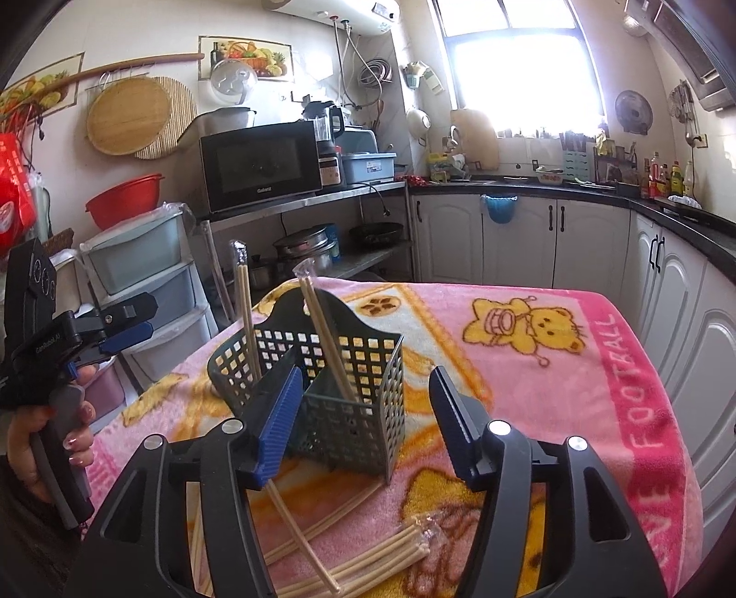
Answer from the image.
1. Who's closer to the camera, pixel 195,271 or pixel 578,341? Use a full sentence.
Of pixel 195,271 and pixel 578,341, nearest the camera position is pixel 578,341.
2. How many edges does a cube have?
A cube has twelve edges.
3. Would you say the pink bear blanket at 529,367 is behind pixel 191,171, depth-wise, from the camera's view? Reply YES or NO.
NO
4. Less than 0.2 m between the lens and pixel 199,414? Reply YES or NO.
NO
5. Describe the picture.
In a kitchen, gripper jaws reach toward a dark basket holding chopsticks on a table covered with a pink bear-patterned blanket, while a hand at the left holds another gripper.
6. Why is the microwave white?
The microwave isn't white; it's black.
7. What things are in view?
There is a dark plastic basket, chopsticks, a pink blanket, a microwave, a red bowl, plastic drawers, white cabinets, a window and grippers.
